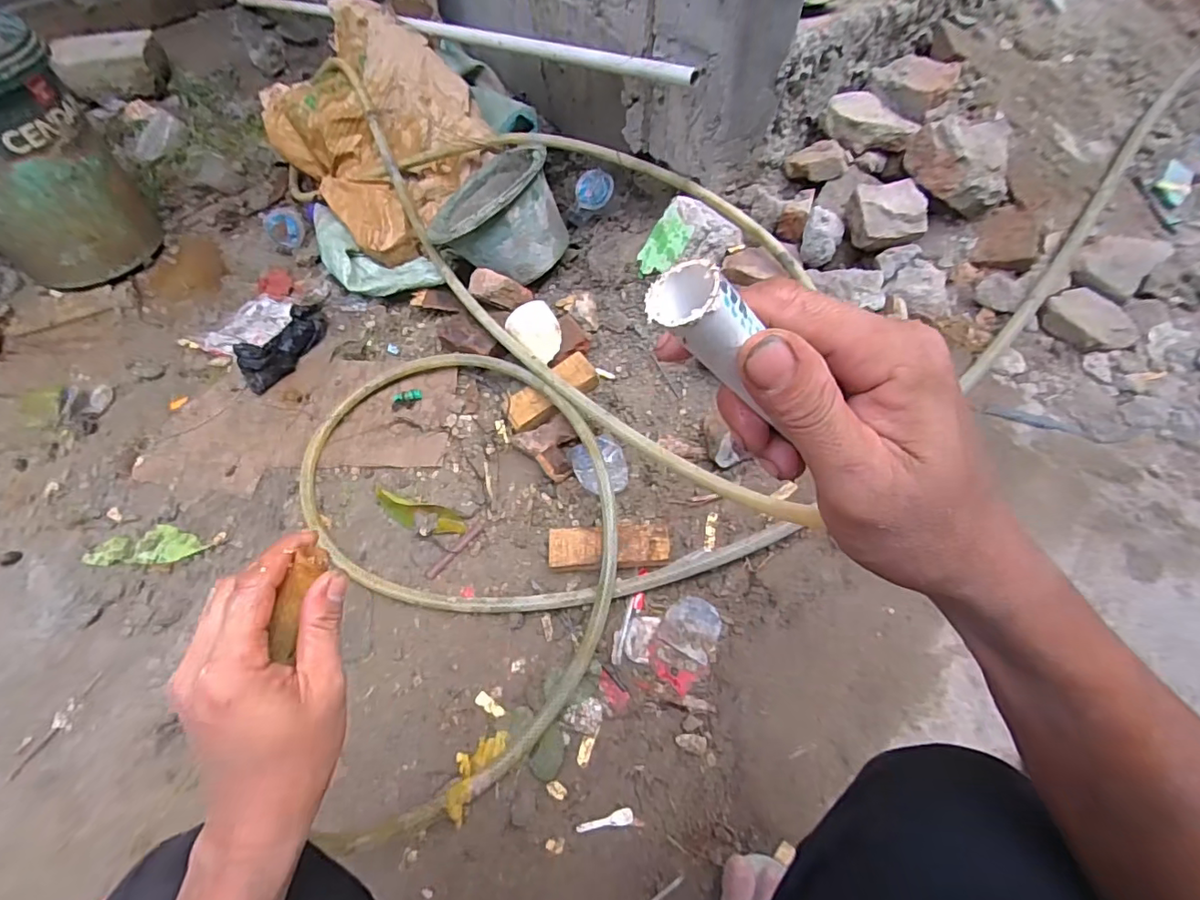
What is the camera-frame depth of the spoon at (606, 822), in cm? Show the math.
Edges: (575, 828), (634, 816)
Actual size across the line of sight ≈ 7.0 cm
Size in pixels = sqrt((634 - 575)^2 + (828 - 816)^2) = 60 px
Focal length ≈ 540 px
Distance from the camera = focal length * actual size / size in pixels = 540 * 7.0 / 60 = 63.0 cm
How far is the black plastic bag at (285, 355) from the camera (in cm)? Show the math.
Edges: (241, 374), (326, 318)
Actual size across the line of sight ≈ 18.5 cm
Size in pixels = sqrt((326 - 241)^2 + (374 - 318)^2) = 102 px
Distance from the camera = focal length * actual size / size in pixels = 540 * 18.5 / 102 = 97.9 cm
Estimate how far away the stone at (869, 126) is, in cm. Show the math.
Edges: (828, 101), (905, 149)
Actual size across the line of sight ≈ 15.6 cm
Size in pixels = sqrt((905 - 828)^2 + (149 - 101)^2) = 91 px
Distance from the camera = focal length * actual size / size in pixels = 540 * 15.6 / 91 = 92.6 cm
